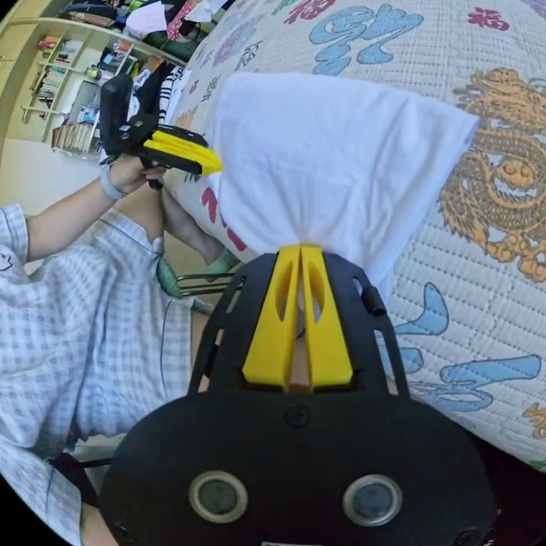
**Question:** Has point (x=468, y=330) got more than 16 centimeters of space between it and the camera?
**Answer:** no

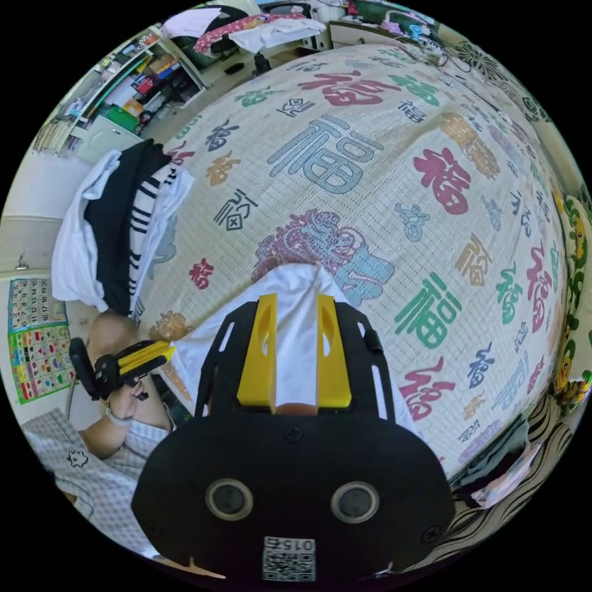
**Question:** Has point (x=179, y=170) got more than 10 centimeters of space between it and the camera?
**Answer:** yes

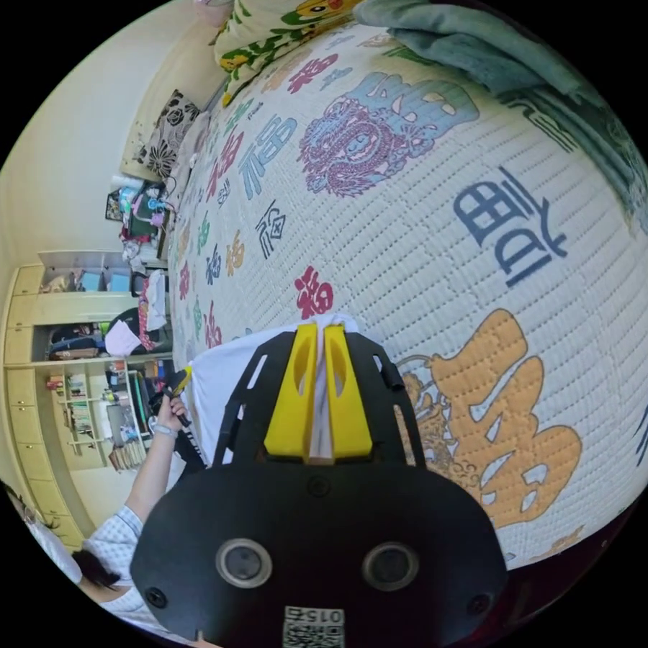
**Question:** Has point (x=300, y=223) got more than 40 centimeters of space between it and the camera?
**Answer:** no

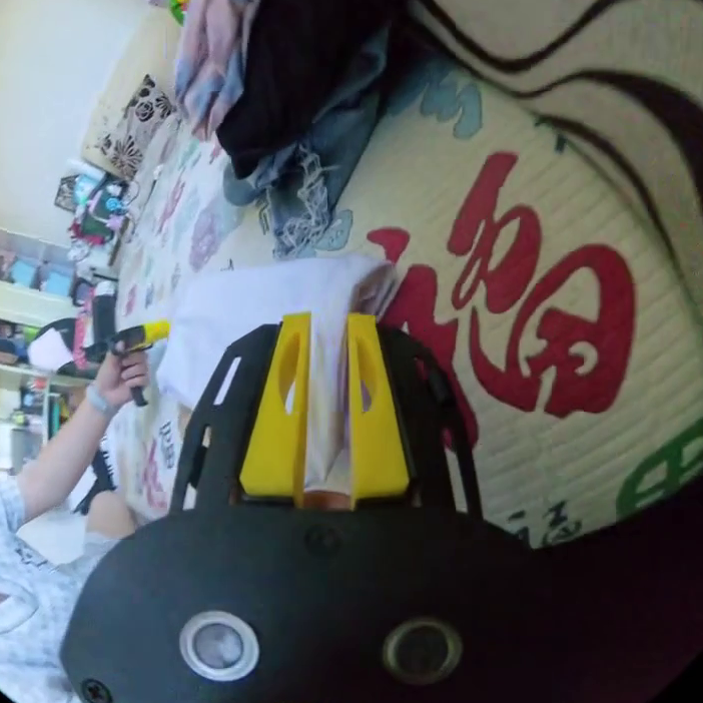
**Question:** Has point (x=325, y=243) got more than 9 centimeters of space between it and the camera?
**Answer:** yes

